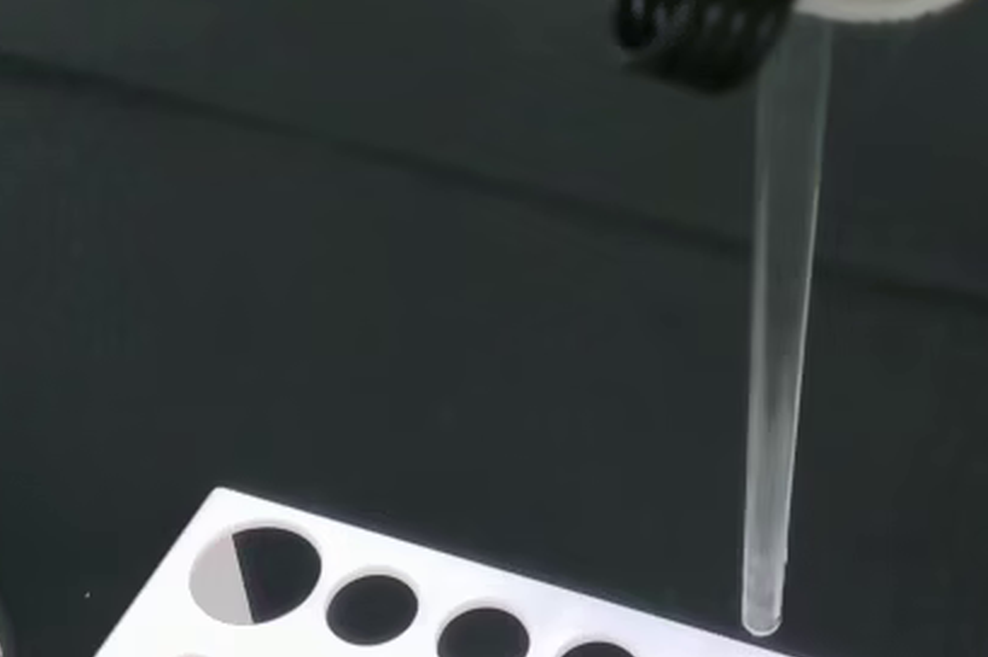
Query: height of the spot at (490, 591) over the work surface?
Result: Its height is 9.0cm.
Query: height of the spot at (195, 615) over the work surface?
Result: It's 8.9cm up.
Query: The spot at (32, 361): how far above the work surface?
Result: It's 0.0cm up.
